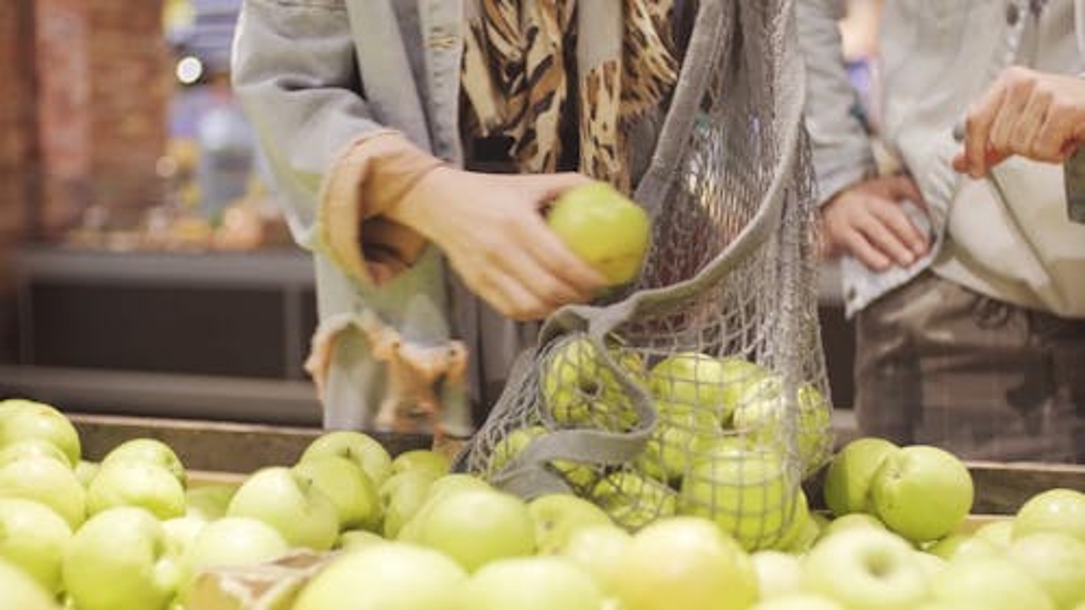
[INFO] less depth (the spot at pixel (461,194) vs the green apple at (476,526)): green apple at (476,526)
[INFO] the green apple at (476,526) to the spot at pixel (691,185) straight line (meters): 0.50
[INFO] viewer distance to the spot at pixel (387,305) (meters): 1.89
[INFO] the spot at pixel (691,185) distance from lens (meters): 1.74
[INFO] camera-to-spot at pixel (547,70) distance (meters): 1.81
